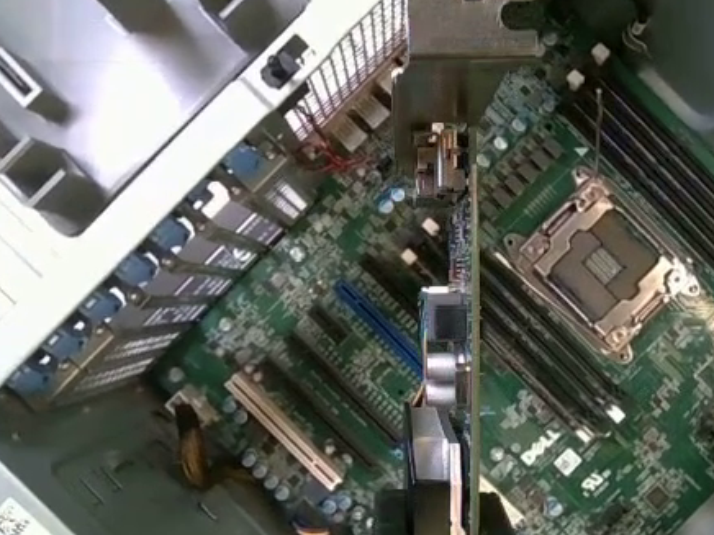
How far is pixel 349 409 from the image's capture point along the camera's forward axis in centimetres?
37.1

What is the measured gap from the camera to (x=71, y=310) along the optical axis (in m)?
0.231

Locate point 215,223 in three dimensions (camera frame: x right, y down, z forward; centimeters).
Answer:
(-5.8, -1.8, 27.2)

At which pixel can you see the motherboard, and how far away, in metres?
[685, 406], 0.361 metres

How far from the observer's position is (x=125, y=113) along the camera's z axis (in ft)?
1.325

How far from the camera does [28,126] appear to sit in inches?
15.90

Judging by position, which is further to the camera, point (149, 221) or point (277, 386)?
point (277, 386)

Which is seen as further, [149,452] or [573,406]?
[573,406]

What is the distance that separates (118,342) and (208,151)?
0.343 ft

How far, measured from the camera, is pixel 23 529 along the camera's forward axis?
0.764 feet

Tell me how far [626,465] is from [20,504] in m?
0.309

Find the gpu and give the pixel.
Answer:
(444, 355)

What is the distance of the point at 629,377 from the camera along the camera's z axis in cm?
36.4

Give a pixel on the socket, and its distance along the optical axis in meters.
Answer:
(605, 265), 0.366 meters

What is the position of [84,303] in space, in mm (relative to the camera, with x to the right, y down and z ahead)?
(-106, 14, 256)

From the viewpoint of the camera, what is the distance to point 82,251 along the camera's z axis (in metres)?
0.231

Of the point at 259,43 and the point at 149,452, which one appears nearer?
the point at 149,452

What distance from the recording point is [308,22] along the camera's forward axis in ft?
0.754

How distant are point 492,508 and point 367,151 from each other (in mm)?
259

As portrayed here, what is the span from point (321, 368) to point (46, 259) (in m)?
0.185
